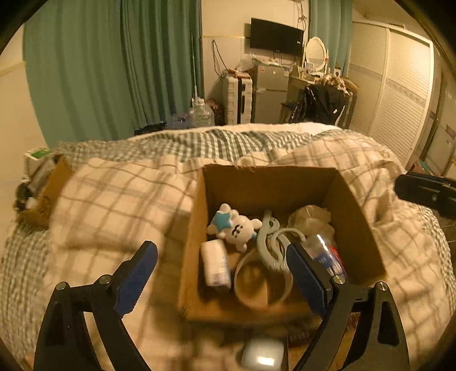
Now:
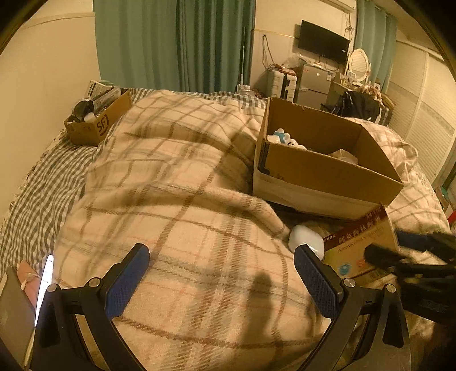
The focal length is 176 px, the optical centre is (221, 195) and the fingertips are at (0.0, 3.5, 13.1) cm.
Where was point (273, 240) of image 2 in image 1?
[223, 360]
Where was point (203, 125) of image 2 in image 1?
[128, 228]
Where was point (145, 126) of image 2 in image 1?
[72, 236]
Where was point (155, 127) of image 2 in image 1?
[81, 241]
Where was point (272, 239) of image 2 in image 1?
[222, 360]
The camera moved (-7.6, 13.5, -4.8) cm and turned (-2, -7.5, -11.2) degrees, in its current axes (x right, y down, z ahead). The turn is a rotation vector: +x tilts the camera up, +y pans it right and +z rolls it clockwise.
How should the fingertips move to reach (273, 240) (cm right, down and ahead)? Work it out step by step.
In image 1: (223, 360)
Lens distortion: too large to triangulate
Estimated depth ≈ 17.7 cm
Right of the camera ≈ 5.6 cm
Down from the camera ≈ 4.8 cm
Offset = (right, down, depth) − fingertips = (5.6, 4.8, 17.7) − (0.0, 3.5, 13.1) = (5.6, 1.3, 4.6) cm
Between the fingers? no
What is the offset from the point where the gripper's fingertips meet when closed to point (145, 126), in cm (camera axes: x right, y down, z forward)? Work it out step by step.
In image 1: (72, 236)
Lens distortion: too large to triangulate
Estimated depth ≈ 27.2 cm
Right of the camera ≈ -13.3 cm
Down from the camera ≈ -12.1 cm
Offset = (right, down, depth) − fingertips = (-13.3, -12.1, 27.2) − (0.0, 3.5, 13.1) = (-13.3, -15.6, 14.1) cm
Between the fingers? no
